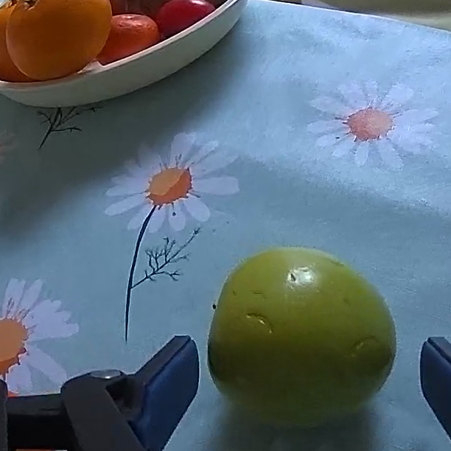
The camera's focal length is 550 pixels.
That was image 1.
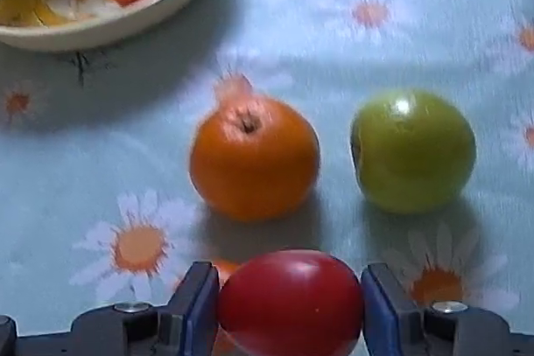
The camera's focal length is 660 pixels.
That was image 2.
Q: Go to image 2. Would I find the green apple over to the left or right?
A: right
